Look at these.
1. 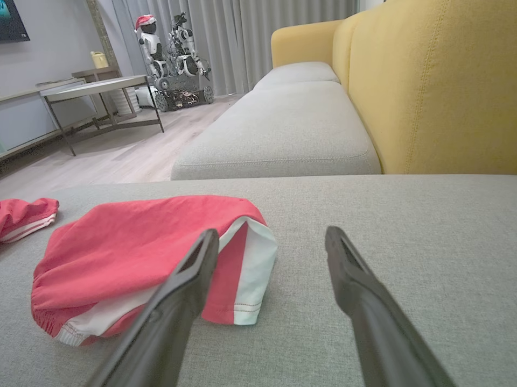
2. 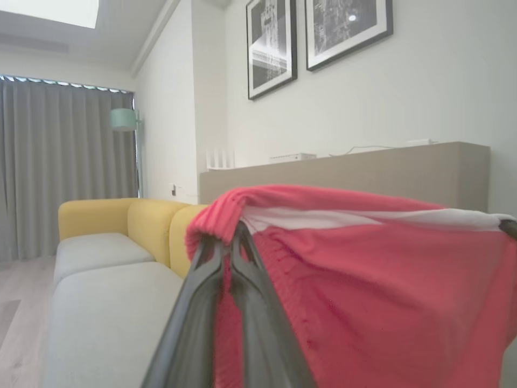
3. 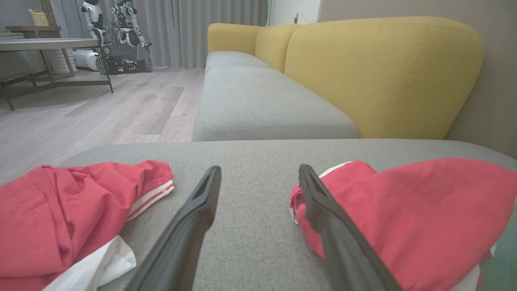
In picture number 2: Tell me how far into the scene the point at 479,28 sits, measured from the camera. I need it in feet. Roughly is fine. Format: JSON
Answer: {"answer_ft": 3}
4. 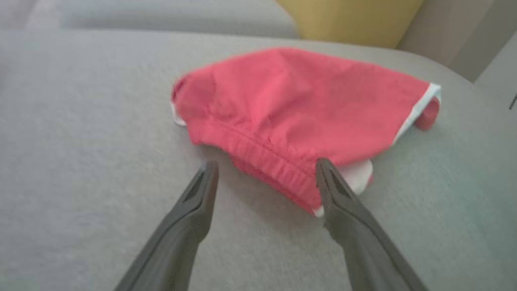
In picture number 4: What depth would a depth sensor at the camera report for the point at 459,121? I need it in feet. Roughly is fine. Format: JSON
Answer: {"answer_ft": 1}
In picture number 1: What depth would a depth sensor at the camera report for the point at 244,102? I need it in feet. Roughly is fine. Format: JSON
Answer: {"answer_ft": 4}
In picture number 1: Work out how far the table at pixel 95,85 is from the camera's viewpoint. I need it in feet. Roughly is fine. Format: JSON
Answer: {"answer_ft": 7}
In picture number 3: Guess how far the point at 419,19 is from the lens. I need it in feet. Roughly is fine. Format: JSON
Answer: {"answer_ft": 2}
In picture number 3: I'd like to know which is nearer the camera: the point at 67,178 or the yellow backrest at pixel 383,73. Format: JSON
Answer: {"answer": "point at 67,178"}
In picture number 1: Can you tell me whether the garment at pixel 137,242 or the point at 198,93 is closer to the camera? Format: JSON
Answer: {"answer": "garment at pixel 137,242"}
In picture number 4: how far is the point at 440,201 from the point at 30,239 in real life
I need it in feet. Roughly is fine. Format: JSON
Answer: {"answer_ft": 1}
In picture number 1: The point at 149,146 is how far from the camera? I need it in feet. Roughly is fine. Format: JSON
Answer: {"answer_ft": 7}
